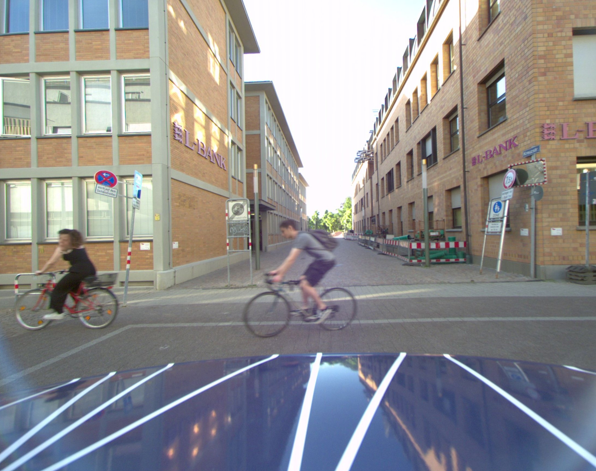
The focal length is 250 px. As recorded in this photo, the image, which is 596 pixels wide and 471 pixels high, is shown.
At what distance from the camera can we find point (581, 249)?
6333mm

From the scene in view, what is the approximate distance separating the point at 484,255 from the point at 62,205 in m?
14.6

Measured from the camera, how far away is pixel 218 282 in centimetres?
891

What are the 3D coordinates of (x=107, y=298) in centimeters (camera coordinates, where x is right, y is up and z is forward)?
(-318, -105, 452)

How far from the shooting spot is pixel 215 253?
11502 mm

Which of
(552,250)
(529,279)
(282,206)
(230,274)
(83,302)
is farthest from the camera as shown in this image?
(282,206)

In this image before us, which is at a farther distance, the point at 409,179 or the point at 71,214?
the point at 409,179

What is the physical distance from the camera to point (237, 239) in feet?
46.6

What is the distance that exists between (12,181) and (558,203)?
16.1 meters

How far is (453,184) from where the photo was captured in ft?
36.7

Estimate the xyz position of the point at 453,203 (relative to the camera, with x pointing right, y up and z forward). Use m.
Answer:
(7.95, 1.64, 11.82)

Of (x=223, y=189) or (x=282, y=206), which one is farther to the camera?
(x=282, y=206)

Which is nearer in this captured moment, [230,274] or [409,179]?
[230,274]

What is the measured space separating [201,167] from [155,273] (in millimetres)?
4805

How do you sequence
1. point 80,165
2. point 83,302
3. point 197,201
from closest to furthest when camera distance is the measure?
point 83,302 → point 80,165 → point 197,201

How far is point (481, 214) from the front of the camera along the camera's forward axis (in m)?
9.15

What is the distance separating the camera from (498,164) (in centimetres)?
804

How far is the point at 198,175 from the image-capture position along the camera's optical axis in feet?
33.4

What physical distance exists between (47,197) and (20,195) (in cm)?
88

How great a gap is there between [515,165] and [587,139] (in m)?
1.77

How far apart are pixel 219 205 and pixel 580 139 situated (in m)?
13.1

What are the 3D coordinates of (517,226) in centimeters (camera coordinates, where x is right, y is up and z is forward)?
(704, 29, 729)

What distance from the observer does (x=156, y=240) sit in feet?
25.4
